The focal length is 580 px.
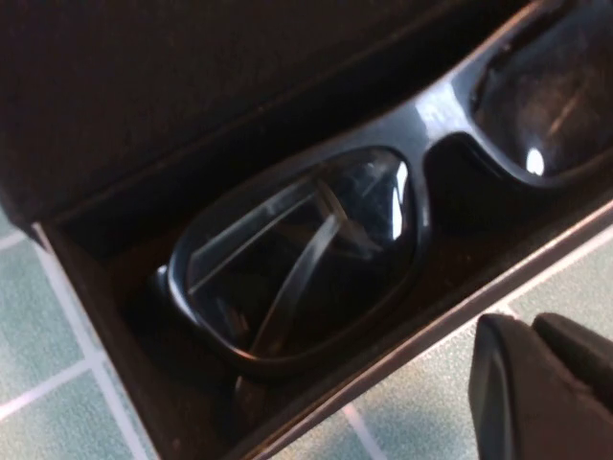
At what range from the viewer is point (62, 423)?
149 mm

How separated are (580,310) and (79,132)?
0.134 m

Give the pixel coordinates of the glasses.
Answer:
(316, 249)

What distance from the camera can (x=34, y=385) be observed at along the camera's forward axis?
15.2 cm

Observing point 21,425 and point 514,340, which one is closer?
point 514,340

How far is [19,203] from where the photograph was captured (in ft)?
0.406

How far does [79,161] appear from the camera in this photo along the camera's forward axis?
0.125 meters

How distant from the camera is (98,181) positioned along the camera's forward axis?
0.127 metres

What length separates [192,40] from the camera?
130 mm

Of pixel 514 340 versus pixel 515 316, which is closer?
pixel 514 340

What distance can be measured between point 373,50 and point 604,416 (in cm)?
9.6

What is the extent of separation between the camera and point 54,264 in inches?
6.45

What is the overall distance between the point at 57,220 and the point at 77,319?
4.2 cm

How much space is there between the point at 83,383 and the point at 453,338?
3.87 inches

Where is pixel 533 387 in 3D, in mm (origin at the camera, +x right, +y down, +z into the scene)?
(33, 22, 84)

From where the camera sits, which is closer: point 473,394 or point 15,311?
point 473,394

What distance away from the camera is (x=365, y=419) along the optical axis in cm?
14.8

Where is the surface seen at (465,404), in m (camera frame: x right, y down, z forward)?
(0.042, 0.043, 0.150)
